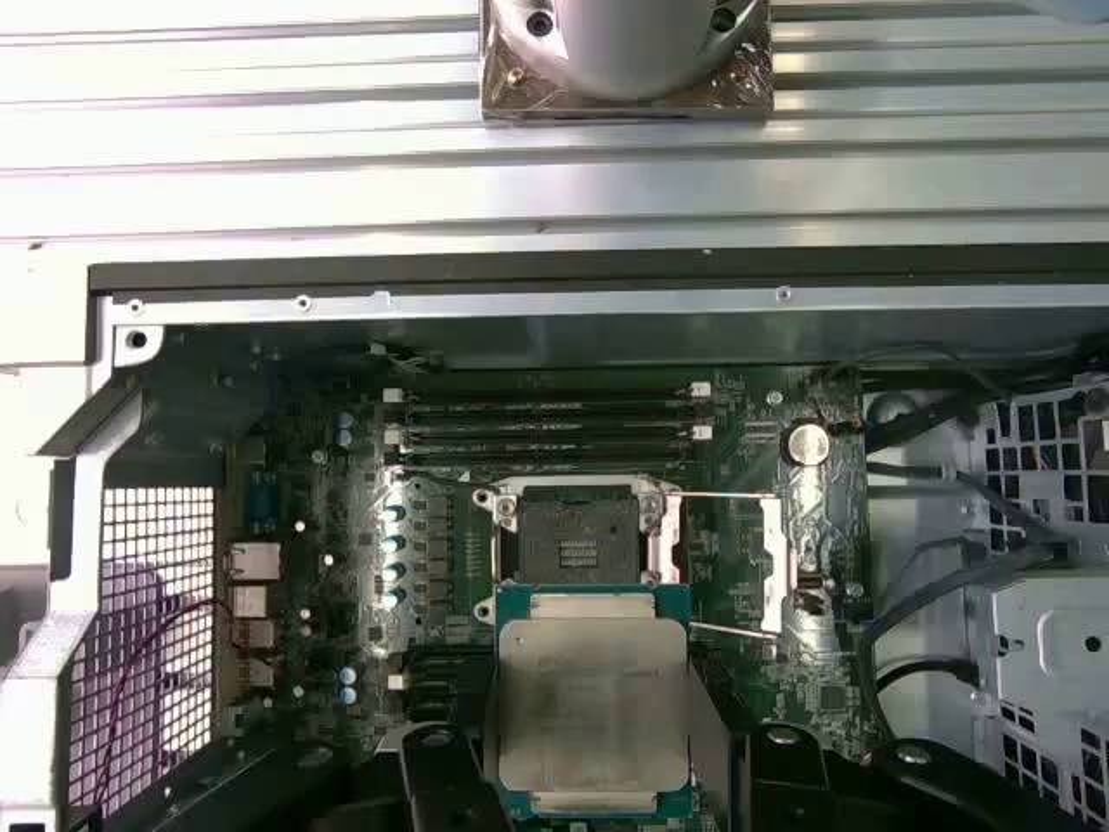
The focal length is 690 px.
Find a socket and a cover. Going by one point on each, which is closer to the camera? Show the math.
Socket: pixel (583, 529), depth ≈ 33.5 cm
Cover: pixel (773, 565), depth ≈ 29.3 cm
Compare the depths: 29.3 < 33.5
Closer: cover
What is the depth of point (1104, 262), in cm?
19.2
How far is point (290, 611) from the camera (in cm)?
33.4
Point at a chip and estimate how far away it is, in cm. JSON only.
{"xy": [591, 701], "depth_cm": 15.7}
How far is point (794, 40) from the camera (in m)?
0.38
